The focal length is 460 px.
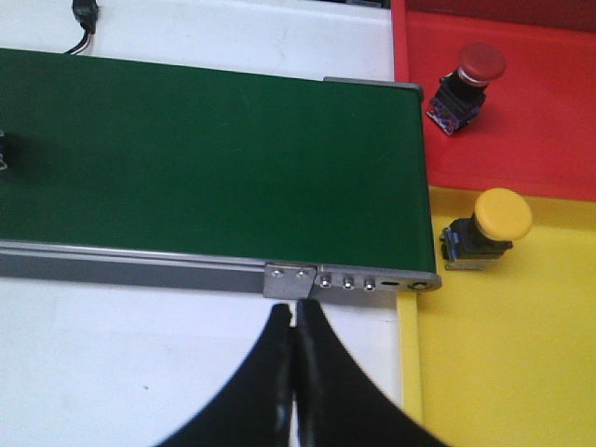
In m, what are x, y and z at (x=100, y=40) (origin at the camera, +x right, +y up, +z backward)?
(-0.189, 0.167, -0.449)

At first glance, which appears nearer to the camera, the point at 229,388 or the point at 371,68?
the point at 229,388

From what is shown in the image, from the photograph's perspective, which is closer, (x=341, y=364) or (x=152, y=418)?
(x=341, y=364)

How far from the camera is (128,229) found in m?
0.288

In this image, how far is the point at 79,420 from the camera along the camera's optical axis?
302mm

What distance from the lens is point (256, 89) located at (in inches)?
13.62

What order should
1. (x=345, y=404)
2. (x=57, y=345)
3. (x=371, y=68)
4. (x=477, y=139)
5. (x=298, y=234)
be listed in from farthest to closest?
(x=371, y=68)
(x=477, y=139)
(x=57, y=345)
(x=298, y=234)
(x=345, y=404)

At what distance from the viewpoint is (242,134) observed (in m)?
0.327

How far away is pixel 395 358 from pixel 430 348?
2.7cm

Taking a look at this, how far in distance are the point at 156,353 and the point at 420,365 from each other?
188mm

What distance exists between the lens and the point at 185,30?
46.5cm

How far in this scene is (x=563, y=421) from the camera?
1.058ft

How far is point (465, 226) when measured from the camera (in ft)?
1.111

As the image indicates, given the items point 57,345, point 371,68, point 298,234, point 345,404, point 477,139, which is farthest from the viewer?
point 371,68

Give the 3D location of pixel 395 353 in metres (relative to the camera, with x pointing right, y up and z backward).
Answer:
(0.073, -0.103, -0.337)

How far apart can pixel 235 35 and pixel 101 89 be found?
18.0cm

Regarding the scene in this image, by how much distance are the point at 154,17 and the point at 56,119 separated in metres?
0.203

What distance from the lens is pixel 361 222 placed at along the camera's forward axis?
304 millimetres

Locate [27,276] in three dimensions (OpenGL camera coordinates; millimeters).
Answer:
(-195, -46, -337)

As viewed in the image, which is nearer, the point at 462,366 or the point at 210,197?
the point at 210,197

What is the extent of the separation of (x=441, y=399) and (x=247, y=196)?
0.642ft

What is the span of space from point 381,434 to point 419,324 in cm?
29.9

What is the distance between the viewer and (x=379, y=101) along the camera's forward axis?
35.1cm
